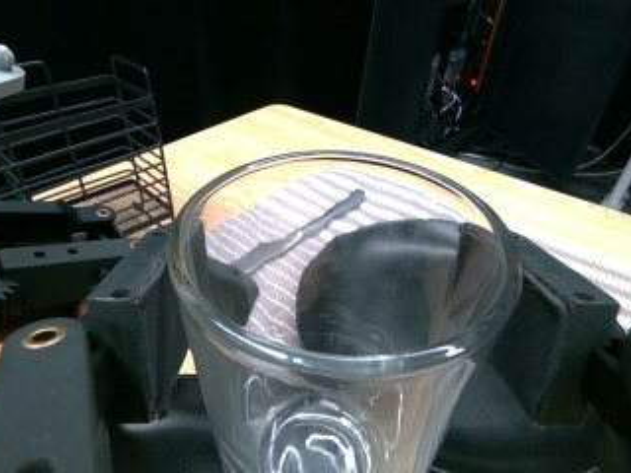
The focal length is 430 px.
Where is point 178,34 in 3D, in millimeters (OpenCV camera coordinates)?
(-382, -562, 1166)

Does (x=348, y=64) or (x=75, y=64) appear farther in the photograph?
(x=348, y=64)

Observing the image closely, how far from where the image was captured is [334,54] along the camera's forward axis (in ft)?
4.609

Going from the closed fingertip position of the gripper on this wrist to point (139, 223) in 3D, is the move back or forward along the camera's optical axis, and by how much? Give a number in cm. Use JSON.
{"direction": "forward", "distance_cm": 27.5}

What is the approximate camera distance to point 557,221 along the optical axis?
1.409 ft

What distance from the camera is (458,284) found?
3.82 inches

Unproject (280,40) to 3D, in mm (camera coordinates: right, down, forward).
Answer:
(-113, -630, 1367)

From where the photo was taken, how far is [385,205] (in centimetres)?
10.6

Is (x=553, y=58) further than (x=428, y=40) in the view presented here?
Yes

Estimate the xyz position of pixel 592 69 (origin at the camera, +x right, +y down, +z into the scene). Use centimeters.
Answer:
(85.4, -51.6, 135.9)

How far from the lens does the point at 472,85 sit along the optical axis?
6.111ft

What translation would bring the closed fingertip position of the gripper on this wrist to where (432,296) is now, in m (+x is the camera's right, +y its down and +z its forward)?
(0.025, 0.006, -0.008)

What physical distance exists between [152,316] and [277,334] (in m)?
0.057

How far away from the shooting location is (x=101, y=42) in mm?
1007

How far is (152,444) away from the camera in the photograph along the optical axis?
0.201 metres

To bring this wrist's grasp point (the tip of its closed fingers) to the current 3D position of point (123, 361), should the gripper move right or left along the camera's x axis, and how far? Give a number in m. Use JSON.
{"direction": "left", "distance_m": 0.036}

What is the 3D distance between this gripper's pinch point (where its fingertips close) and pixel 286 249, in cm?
1.3

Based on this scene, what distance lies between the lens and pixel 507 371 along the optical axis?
88mm

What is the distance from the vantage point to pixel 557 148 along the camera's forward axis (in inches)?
60.43

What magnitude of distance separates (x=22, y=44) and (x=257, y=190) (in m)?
1.066

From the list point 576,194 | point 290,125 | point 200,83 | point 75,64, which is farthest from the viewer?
point 576,194

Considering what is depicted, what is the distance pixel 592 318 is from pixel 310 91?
1.556m

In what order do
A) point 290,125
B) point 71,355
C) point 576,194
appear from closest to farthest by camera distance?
point 71,355 → point 290,125 → point 576,194

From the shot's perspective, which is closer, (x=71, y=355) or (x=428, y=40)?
(x=71, y=355)

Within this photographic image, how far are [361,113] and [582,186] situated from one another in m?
0.938

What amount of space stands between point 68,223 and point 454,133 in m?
1.860

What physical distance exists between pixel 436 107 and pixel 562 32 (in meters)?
0.465
